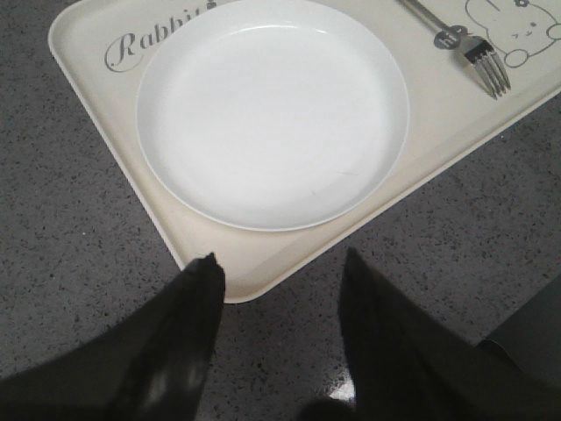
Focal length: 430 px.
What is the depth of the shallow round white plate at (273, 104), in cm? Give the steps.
Real size ≈ 18.4 cm
Opposite edges: (137, 115), (408, 115)
Size in pixels = 408 − 137 = 271 px
Depth = focal length × real size ÷ size in pixels = 430 × 18.4 ÷ 271 = 29.2 cm
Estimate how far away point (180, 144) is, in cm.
29.9
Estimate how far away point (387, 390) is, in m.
0.088
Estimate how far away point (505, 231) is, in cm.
27.9
